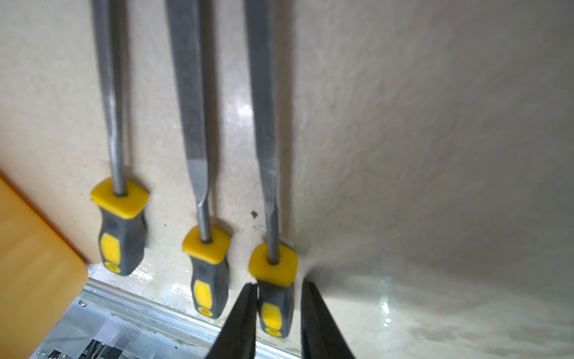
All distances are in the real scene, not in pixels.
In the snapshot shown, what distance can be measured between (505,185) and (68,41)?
106mm

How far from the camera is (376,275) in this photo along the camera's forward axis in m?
0.08

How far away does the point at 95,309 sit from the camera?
0.27m

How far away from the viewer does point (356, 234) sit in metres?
0.07

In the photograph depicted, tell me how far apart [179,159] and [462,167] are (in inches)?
2.90

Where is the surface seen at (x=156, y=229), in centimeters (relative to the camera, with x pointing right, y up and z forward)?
(-6.3, -2.2, 10.1)

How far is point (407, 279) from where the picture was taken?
0.242ft

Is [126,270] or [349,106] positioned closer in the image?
[349,106]

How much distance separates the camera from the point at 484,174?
1.80 inches

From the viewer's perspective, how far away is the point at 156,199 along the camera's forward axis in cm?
8.5

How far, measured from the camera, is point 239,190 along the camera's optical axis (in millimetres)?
68

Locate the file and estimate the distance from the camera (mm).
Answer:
(273, 265), 78 mm

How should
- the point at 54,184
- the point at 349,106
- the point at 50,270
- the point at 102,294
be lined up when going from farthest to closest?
1. the point at 102,294
2. the point at 50,270
3. the point at 54,184
4. the point at 349,106

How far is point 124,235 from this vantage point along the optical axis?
0.279ft

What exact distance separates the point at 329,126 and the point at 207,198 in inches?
1.69

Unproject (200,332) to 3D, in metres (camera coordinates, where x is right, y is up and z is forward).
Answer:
(-0.084, -0.138, 0.206)

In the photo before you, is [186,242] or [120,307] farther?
[120,307]

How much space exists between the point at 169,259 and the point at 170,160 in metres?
0.08
